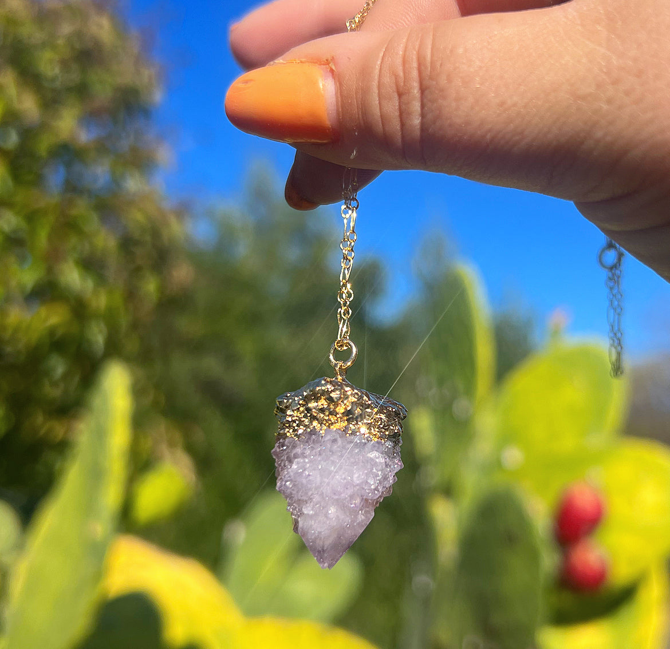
Give me the depth of the green leaf at (457, 364).
[a] 67.2 inches [b] 31.5 inches
Answer: b
Edge to edge, how wide is the red cactus fruit at (578, 513)?
[a] 5.0 inches [b] 2.9 inches [c] 8.6 inches [d] 1.7 inches
Answer: d
Estimate the distance between the camera and the red cactus fruit at (578, 513).
[a] 31.1 inches [b] 17.8 inches
Answer: a
Tell me how long the red cactus fruit at (578, 513) is, end to end.
[a] 2.5 inches [b] 4.1 inches
Answer: a
